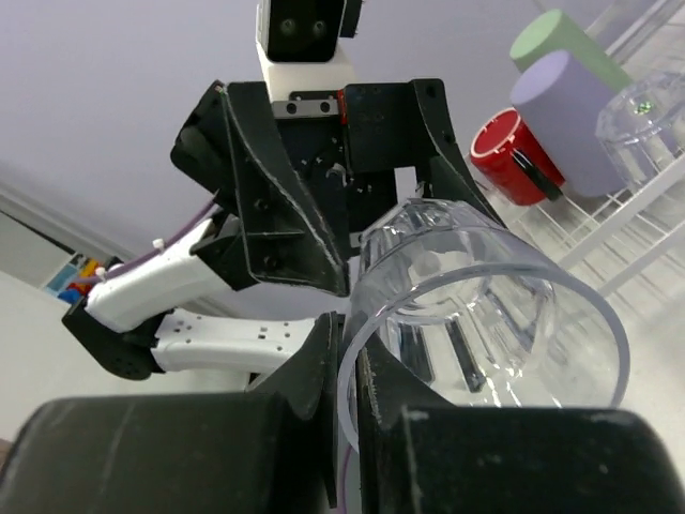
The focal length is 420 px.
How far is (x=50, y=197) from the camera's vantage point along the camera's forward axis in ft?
2.176

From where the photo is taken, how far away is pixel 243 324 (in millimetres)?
496

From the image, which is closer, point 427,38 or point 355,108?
point 355,108

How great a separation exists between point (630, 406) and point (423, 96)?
290mm

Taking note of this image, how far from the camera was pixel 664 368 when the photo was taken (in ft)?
1.068

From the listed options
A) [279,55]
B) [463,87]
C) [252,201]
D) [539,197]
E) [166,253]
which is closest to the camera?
[252,201]

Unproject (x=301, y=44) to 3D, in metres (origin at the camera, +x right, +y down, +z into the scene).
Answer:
(-0.028, -0.123, 0.234)

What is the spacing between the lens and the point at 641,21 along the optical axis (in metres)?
0.484

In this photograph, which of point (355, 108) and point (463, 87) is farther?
point (463, 87)

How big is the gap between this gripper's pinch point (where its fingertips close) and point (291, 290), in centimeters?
66.9

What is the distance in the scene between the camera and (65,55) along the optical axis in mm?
559

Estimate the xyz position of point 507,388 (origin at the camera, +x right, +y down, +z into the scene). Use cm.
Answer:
(5.8, 4.6, 15.5)

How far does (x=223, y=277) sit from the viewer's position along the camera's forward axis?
42.5cm

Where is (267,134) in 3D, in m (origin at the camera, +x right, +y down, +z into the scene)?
(-0.040, -0.062, 0.202)

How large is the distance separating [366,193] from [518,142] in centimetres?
26.1

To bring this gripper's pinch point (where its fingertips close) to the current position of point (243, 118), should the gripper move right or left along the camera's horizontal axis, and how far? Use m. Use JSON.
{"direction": "left", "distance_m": 0.050}

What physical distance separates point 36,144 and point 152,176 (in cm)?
16.5

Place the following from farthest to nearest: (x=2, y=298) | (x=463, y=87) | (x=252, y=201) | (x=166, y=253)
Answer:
(x=2, y=298) → (x=463, y=87) → (x=166, y=253) → (x=252, y=201)

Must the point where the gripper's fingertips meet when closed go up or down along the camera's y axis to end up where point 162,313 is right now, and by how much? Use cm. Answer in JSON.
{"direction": "down", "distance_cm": 4.1}

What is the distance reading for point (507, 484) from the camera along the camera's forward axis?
1.17 inches

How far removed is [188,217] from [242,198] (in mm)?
537

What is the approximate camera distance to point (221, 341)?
1.573 ft

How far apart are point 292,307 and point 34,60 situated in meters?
0.547

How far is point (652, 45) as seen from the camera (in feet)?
1.717

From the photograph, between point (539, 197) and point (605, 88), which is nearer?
point (605, 88)

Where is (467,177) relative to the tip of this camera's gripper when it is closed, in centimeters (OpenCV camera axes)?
(6.2, -6.3, 6.9)

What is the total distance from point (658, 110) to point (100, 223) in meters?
0.750
